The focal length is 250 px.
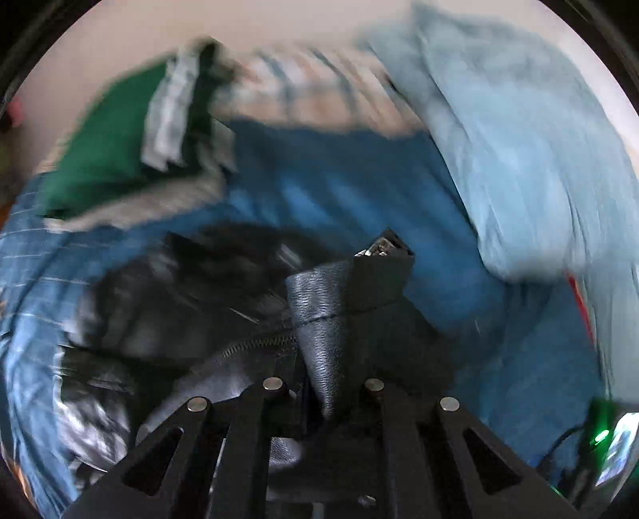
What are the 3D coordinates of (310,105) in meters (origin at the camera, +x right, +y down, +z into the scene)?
(-0.021, -0.342, 0.411)

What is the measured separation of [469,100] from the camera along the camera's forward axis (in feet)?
0.96

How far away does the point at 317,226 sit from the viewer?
0.28 metres

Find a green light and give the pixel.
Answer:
[603, 435]

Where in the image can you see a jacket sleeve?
[343,304]

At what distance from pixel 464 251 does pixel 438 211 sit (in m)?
0.07

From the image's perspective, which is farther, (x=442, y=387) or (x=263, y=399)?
(x=442, y=387)

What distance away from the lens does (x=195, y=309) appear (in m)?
0.23

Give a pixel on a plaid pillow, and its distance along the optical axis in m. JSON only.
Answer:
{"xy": [319, 92], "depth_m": 0.420}

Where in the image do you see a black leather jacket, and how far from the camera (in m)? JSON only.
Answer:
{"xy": [167, 319], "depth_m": 0.224}

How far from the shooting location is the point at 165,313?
226 mm

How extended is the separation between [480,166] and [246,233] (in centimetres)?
33.9

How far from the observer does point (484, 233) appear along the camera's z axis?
268mm

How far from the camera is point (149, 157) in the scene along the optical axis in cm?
20.8

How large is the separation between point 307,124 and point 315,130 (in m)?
0.03

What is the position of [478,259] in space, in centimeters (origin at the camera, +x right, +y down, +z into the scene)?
(21.0, -2.2, 28.1)

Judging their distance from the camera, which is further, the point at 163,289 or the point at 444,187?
the point at 444,187

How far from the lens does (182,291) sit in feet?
0.78

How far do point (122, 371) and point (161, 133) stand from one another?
0.868 ft

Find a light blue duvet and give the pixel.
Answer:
(519, 140)

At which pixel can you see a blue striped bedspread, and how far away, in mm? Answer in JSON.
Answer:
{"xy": [359, 188], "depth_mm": 320}

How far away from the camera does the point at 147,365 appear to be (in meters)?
0.20
